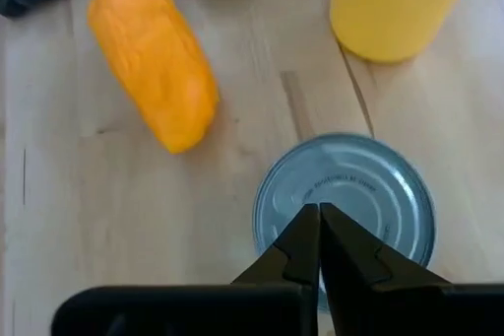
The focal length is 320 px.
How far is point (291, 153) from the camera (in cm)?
16.0
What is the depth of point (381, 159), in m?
0.157
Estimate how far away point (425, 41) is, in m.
0.197
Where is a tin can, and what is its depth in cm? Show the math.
Location: (342, 169)
Opposite edges: (258, 190), (431, 203)
Size in the image = √((431 − 258)² + (203 − 190)²) = 173 px
Real size ≈ 8.4 cm
Depth = focal length × real size / size in the image = 320 × 8.4 / 173 = 15.5 cm
